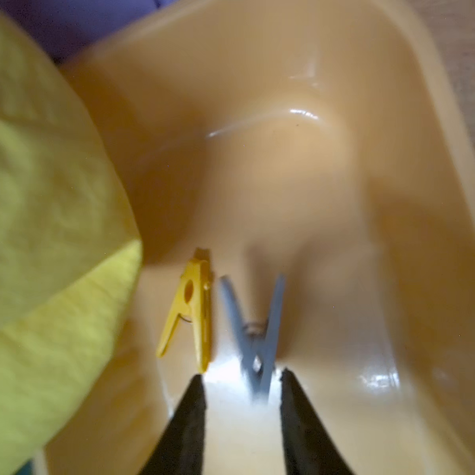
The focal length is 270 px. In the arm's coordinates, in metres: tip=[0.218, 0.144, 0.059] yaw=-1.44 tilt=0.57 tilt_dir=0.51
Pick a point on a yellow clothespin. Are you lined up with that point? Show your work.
Yellow clothespin: pixel (190, 313)
Where the gripper would land: (254, 351)
Gap right in the image: about -0.033 m
Gap up in the image: about 0.015 m
Image right, in the arm's axes = (cos(yaw), sin(yaw)) = (cos(-1.44), sin(-1.44)) = (0.130, -0.991)
Image up, in the arm's axes = (-sin(yaw), cos(yaw)) = (0.991, 0.130)
Move = gap right * image right + gap up * image up = -0.033 * (0.130, -0.991) + 0.015 * (0.991, 0.130) = (0.011, 0.035) m
Goal = tip + move = (0.218, 0.144) + (0.011, 0.035) = (0.229, 0.179) m
Distance to move = sqrt(0.011^2 + 0.035^2) = 0.037 m
Lined up (within 0.02 m)? 0.037 >= 0.02, so no
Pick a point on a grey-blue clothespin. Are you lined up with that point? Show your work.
Grey-blue clothespin: pixel (258, 329)
Where the gripper would land: (254, 351)
Gap right in the image: about 0.001 m
Gap up in the image: about 0.008 m
Image right, in the arm's axes = (cos(yaw), sin(yaw)) = (cos(-1.44), sin(-1.44)) = (0.130, -0.991)
Image up, in the arm's axes = (-sin(yaw), cos(yaw)) = (0.991, 0.130)
Move = gap right * image right + gap up * image up = 0.001 * (0.130, -0.991) + 0.008 * (0.991, 0.130) = (0.008, 0.000) m
Goal = tip + move = (0.218, 0.144) + (0.008, 0.000) = (0.226, 0.144) m
Distance to move = sqrt(0.008^2 + 0.000^2) = 0.008 m
Lined up (within 0.02 m)? 0.008 < 0.02, so yes
